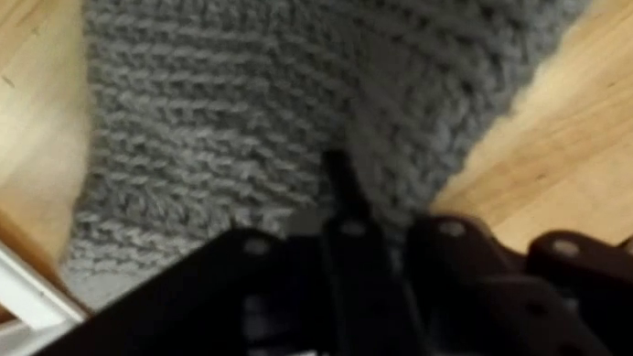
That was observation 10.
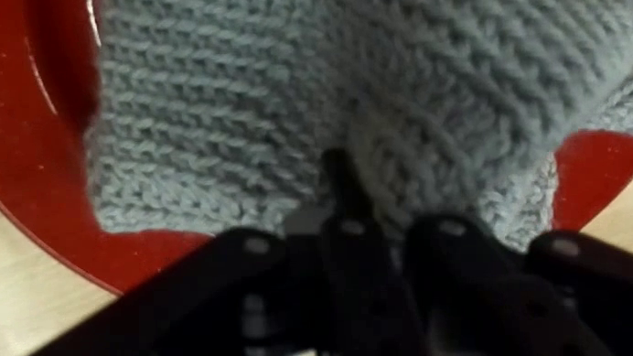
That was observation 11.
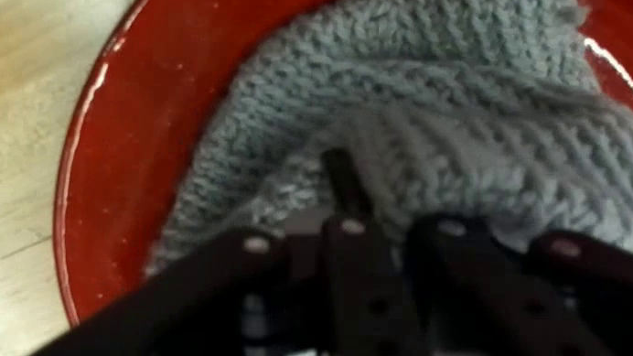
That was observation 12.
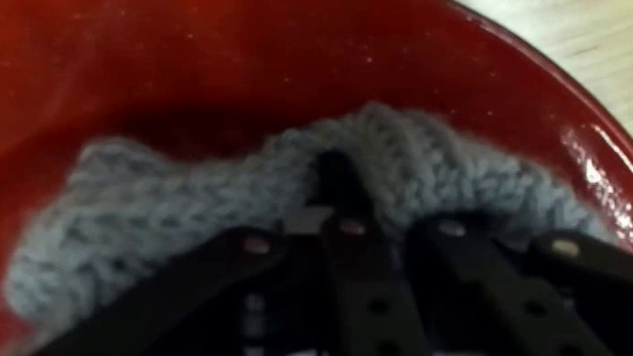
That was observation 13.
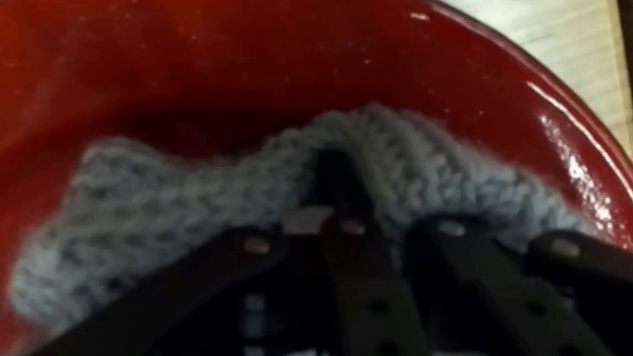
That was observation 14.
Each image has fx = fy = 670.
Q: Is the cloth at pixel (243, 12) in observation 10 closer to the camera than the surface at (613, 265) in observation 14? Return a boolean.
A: False
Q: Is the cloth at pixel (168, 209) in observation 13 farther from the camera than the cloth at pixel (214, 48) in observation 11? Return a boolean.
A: False
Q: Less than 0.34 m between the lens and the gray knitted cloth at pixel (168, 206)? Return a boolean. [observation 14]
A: True
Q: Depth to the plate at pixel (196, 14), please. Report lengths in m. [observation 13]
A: Roughly 0.145 m.
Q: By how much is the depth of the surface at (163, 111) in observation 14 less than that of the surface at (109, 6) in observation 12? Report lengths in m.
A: 0.036 m.
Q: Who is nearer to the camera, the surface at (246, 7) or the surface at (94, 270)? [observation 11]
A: The surface at (246, 7).
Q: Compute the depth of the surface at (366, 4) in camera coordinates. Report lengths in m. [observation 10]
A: Roughly 0.164 m.
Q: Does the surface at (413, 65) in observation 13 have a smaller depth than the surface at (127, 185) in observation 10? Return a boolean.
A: True
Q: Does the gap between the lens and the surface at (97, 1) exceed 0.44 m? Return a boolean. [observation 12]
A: False
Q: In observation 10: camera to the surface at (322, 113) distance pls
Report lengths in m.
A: Roughly 0.173 m.
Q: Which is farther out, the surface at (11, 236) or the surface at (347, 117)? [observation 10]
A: The surface at (11, 236).
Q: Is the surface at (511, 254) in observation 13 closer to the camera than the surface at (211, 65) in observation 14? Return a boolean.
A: True
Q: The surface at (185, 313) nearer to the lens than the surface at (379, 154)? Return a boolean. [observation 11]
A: True
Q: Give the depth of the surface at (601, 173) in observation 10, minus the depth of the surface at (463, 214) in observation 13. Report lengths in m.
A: 0.133 m.
